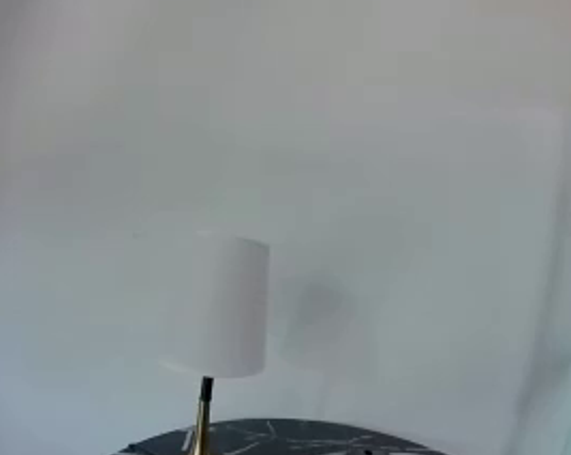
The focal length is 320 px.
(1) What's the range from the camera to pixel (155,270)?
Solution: 26.9 inches
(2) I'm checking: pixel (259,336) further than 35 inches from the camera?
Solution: no
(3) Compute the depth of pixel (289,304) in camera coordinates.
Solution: 27.9 inches
